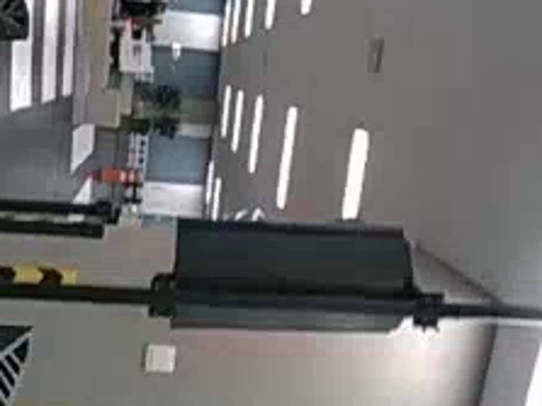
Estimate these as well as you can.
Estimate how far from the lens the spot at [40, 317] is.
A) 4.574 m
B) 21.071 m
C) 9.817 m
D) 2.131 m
D) 2.131 m
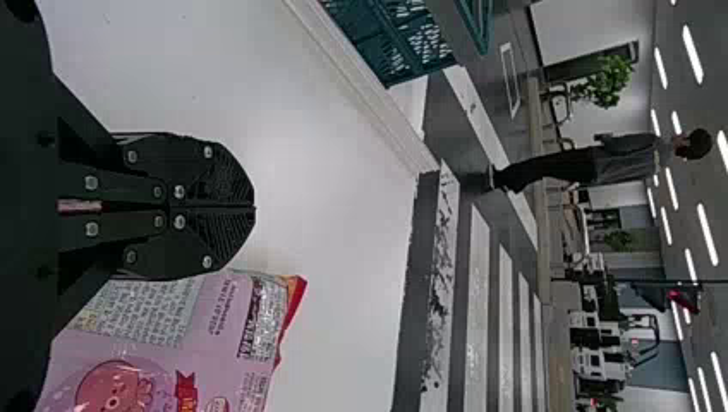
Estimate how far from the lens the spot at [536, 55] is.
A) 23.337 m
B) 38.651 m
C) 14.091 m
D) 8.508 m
D) 8.508 m
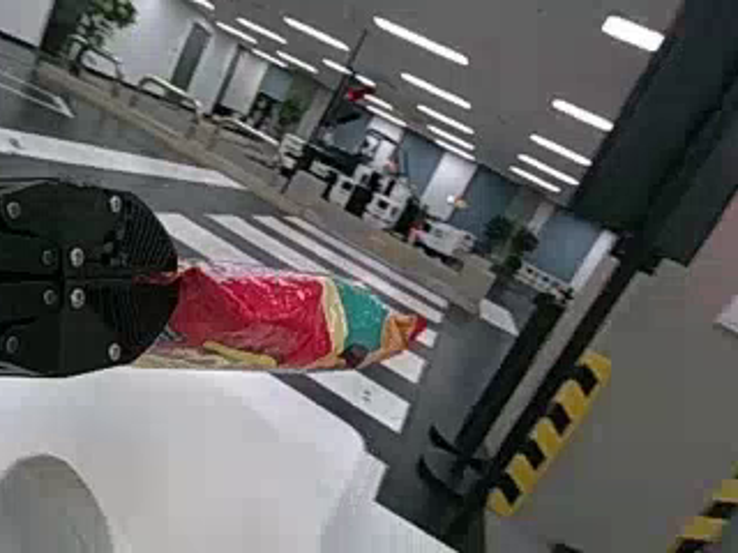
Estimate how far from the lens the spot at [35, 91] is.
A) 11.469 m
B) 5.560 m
B) 5.560 m
